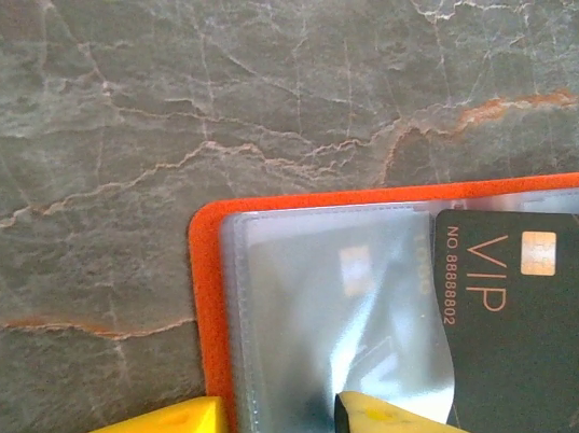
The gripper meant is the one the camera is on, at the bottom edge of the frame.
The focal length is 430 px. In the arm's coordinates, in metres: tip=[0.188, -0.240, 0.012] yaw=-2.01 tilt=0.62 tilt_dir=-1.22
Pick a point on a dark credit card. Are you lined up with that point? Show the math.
Dark credit card: at (527, 282)
Where the gripper would land if lowered straight down: (275, 416)
Error right in the picture ≈ 0.066 m
Error up in the picture ≈ 0.027 m
Picture right, in the arm's axes = (cos(yaw), sin(yaw)) = (cos(-2.01), sin(-2.01)) = (-0.425, -0.905)
Picture up, in the arm's axes = (-sin(yaw), cos(yaw)) = (0.905, -0.425)
Move = error right × picture right + error up × picture up = 0.066 × (-0.425, -0.905) + 0.027 × (0.905, -0.425) = (-0.004, -0.071) m
New position = tip + move = (0.188, -0.240) + (-0.004, -0.071) = (0.184, -0.311) m
Length of the move = √((-0.004)² + (-0.071)²) = 0.071 m
Lined up (within 0.02 m)? 0.071 ≥ 0.02, so no
